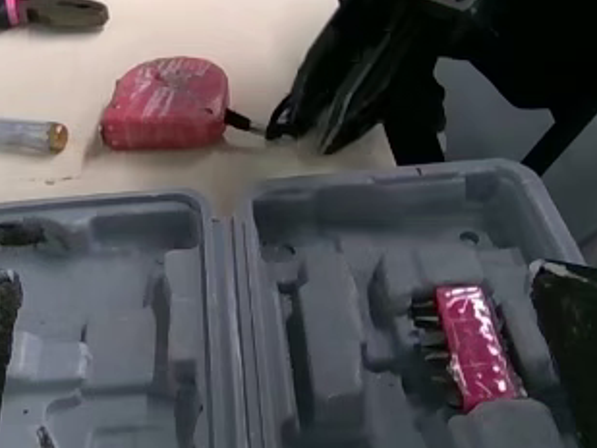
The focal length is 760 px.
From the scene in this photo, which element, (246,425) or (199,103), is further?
(199,103)

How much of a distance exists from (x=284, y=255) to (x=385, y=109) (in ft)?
0.329

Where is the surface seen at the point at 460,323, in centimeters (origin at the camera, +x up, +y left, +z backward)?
(-3.2, -5.2, -25.3)

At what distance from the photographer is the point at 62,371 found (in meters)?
0.246

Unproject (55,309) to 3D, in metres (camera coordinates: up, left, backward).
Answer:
(-0.032, 0.090, -0.272)

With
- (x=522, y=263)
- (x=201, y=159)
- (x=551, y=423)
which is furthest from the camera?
(x=201, y=159)

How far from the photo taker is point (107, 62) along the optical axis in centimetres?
40.9

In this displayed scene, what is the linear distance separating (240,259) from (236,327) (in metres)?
0.031

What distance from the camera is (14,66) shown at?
40.9 centimetres

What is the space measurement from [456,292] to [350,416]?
57 mm

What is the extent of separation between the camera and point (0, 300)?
0.092m

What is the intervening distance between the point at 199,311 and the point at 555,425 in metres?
0.115

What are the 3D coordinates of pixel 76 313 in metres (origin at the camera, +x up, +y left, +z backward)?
(-0.033, 0.081, -0.270)

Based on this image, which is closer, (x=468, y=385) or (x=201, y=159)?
(x=468, y=385)

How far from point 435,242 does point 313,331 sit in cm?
6.9

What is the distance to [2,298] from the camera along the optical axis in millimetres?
92

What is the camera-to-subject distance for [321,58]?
0.349 meters

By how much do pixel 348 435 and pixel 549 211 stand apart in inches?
4.60

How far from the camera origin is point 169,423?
23.4cm

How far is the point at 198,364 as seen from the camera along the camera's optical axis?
0.799 feet

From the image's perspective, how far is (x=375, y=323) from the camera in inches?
10.42

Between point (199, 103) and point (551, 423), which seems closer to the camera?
point (551, 423)

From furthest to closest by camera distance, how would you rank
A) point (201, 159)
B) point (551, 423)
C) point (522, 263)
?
1. point (201, 159)
2. point (522, 263)
3. point (551, 423)
